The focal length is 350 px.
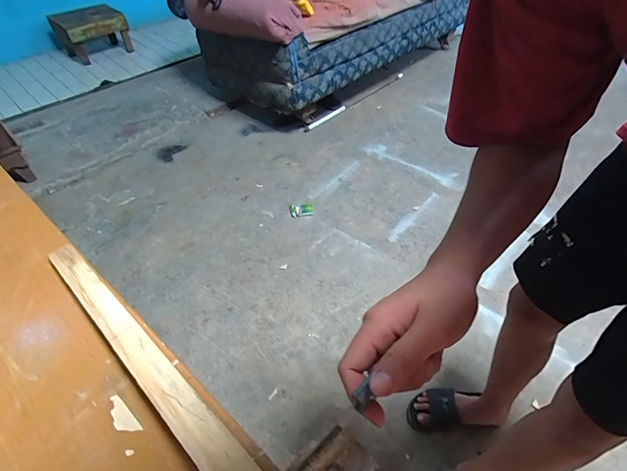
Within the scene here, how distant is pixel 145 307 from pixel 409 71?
2326 mm

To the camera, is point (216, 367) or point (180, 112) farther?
point (180, 112)

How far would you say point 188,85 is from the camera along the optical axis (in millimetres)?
2372

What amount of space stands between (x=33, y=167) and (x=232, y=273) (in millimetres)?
1230

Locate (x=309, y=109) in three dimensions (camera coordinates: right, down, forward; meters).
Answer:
(-0.024, -0.712, 1.977)

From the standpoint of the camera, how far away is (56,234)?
43.1 cm

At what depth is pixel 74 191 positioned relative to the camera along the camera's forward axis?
1.74 m

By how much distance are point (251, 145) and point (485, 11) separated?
1.78 meters

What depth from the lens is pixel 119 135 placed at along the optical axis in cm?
206.5

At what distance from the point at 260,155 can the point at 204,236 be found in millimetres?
645

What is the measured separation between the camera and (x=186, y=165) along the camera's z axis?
1.86m

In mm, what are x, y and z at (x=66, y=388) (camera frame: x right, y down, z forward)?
(-215, 133, 303)

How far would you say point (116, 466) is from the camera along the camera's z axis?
0.26 metres

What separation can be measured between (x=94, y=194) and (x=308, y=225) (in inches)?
42.67

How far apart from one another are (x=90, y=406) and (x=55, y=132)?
2.30 meters

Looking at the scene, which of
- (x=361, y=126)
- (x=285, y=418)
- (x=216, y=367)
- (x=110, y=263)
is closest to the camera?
(x=285, y=418)

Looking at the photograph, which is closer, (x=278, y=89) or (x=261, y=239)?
(x=261, y=239)

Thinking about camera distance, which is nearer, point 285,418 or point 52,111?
point 285,418

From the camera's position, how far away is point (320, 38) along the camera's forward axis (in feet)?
5.96

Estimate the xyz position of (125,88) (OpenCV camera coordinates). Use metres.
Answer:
(-1.331, -1.038, 2.465)

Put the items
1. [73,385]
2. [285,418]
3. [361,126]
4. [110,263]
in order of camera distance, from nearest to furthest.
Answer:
1. [73,385]
2. [285,418]
3. [110,263]
4. [361,126]

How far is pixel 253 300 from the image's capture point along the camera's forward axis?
129.9cm

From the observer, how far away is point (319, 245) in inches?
57.84
